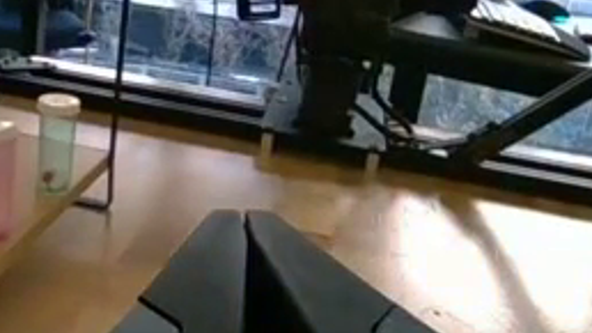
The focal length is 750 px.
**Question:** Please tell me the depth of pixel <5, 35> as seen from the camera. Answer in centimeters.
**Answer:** approx. 283.4 centimeters

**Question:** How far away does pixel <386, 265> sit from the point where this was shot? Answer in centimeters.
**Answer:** approx. 57.3 centimeters

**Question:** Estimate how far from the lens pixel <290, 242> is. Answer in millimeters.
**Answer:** approx. 92 millimeters

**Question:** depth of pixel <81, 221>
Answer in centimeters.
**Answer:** approx. 54.0 centimeters

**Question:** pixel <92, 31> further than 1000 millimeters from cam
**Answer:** yes

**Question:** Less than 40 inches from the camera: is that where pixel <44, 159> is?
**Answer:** yes

